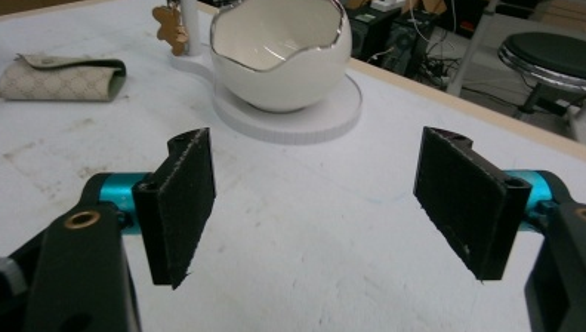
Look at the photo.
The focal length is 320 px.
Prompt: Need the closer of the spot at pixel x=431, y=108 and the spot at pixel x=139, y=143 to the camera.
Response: The spot at pixel x=139, y=143.

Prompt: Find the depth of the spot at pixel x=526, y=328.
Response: 19.5cm.

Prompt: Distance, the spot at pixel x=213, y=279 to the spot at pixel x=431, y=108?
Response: 31.0cm.

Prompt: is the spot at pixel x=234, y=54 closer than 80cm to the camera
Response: Yes.

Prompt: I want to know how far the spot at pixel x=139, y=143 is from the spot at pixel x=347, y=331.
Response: 23.2cm.

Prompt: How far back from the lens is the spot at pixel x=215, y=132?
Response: 31.2cm.

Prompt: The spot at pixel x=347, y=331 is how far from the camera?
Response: 18.6cm.

